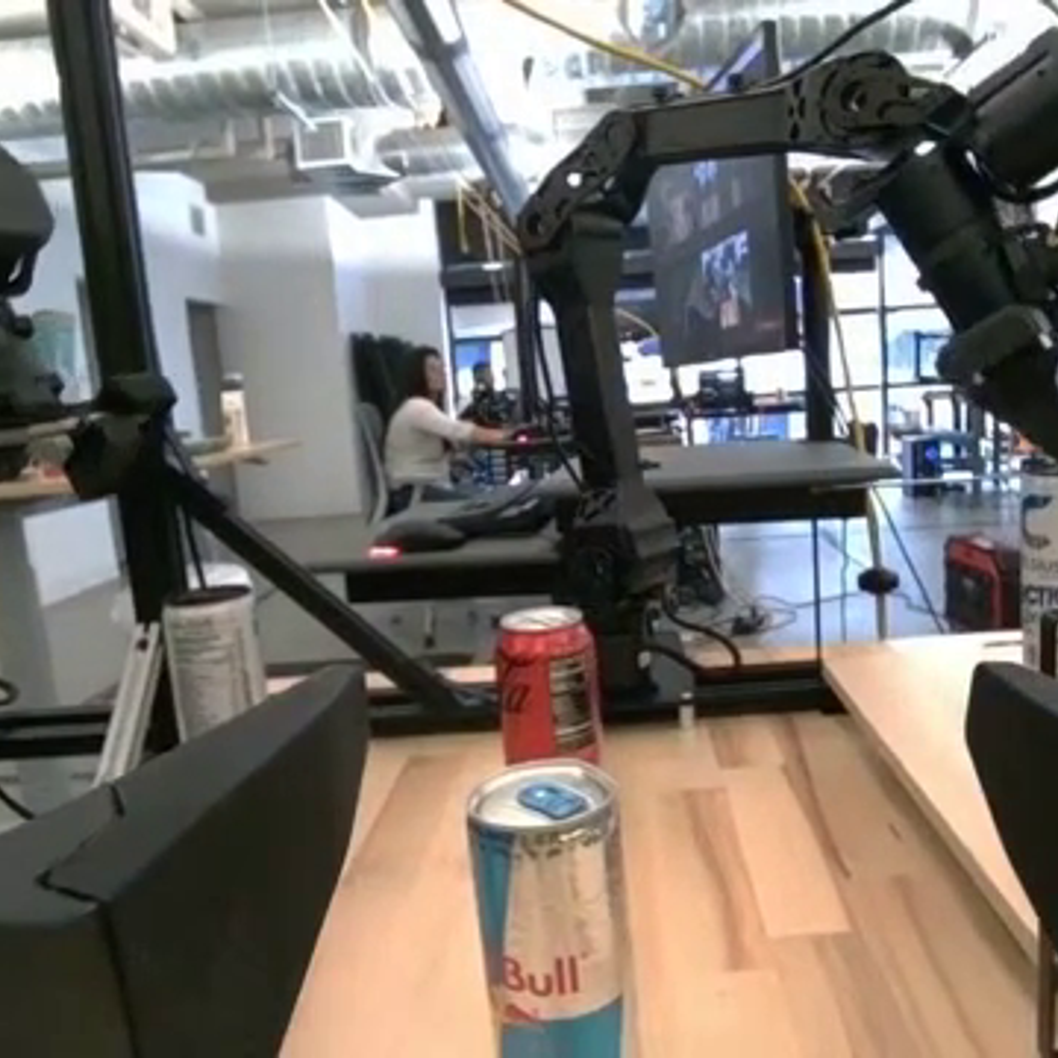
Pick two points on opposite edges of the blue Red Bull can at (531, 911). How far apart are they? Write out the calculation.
True size ≈ 4.8 cm
Edges: (481, 914), (622, 906)
Apparent size = √((622 − 481)² + (914 − 906)²) = 141 px
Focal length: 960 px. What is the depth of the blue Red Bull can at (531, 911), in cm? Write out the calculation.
Distance = focal length × true size ÷ apparent size = 960 × 4.8 ÷ 141 = 32.7 cm
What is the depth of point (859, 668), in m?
0.713
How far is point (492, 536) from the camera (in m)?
1.351
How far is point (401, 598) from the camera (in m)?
1.254
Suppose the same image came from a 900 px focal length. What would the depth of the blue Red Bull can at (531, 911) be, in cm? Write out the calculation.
Distance = focal length × true size ÷ apparent size = 900 × 4.8 ÷ 141 = 30.6 cm
